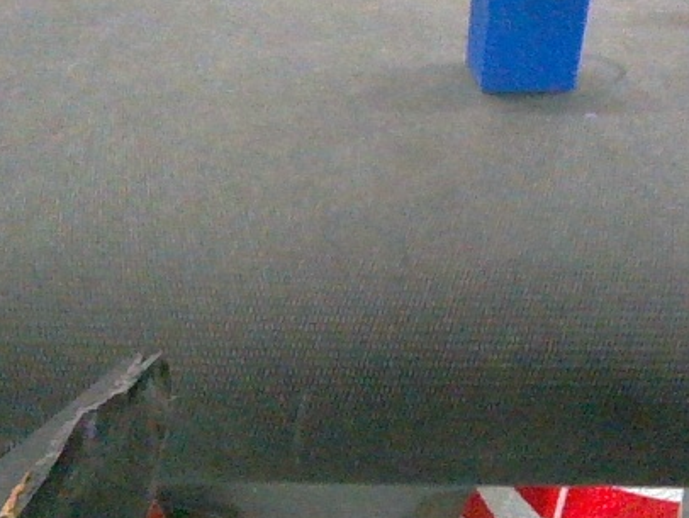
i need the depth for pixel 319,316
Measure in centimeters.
Its depth is about 20 cm.
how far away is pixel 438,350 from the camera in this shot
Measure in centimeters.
The depth is 19 cm.
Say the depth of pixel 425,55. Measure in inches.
Its depth is about 15 in.
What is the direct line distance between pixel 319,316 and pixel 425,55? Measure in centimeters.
22 cm
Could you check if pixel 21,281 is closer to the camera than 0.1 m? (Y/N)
N
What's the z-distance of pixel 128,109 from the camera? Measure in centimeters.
31 cm, roughly.
